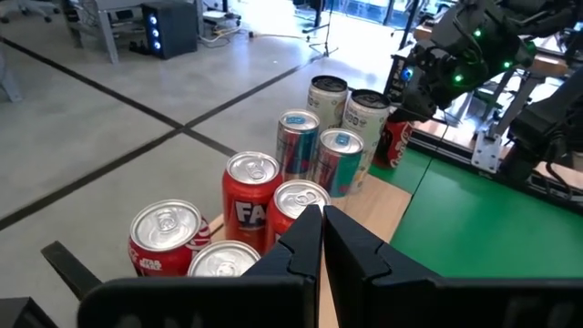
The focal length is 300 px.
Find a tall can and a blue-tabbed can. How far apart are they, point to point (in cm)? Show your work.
Tall can: pixel (168, 229), depth ~ 23.2 cm
Blue-tabbed can: pixel (298, 126), depth ~ 36.9 cm
Gap in the image plane ~ 14.4 cm
Depth gap = 36.9 - 23.2 = 13.7 cm
Distance = sqrt(gap in the image plane**2 + depth gap**2) = sqrt(14.4**2 + 13.7**2) = 19.9 cm
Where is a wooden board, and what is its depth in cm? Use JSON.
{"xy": [377, 206], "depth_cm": 46.5}
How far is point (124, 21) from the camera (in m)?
2.77
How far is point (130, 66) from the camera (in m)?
2.64
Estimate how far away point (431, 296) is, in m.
0.04
